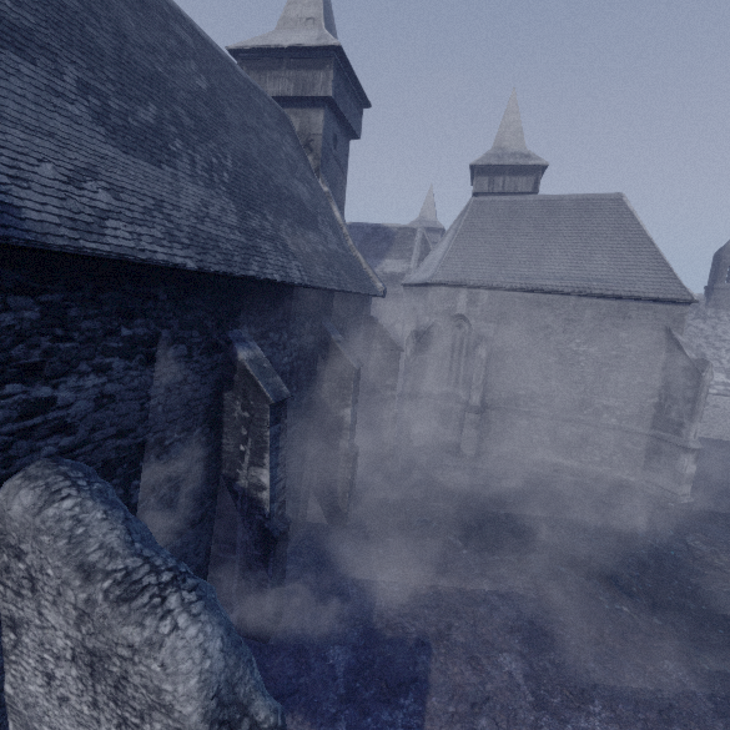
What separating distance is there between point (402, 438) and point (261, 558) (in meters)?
11.7

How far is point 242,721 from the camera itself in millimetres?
3724

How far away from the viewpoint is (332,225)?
14.4 m

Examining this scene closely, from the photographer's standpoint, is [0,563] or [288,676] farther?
[288,676]

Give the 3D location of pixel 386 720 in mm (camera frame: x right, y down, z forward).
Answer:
(357, 5758, 6540)

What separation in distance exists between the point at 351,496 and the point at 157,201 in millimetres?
9159

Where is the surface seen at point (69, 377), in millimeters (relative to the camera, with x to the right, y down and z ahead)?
(-3311, 133, 4604)

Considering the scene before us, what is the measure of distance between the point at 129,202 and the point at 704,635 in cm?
1374

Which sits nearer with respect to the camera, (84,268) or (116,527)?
(116,527)

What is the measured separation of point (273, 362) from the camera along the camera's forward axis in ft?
29.5

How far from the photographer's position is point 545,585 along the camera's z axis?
32.6 ft

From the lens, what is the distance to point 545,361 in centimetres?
1671

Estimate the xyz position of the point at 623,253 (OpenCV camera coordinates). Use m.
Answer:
(10.64, -4.59, 16.01)

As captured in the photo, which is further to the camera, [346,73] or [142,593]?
[346,73]

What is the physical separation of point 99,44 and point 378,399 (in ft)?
41.4

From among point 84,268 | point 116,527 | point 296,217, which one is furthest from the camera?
point 296,217

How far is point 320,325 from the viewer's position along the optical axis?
11.2 metres

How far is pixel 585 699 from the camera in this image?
707cm

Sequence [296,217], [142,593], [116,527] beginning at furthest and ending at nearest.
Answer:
[296,217]
[116,527]
[142,593]

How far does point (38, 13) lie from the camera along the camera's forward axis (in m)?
5.41

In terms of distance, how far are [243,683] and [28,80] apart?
7052mm

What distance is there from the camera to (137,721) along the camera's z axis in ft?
11.8

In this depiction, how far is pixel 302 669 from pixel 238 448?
4157 mm
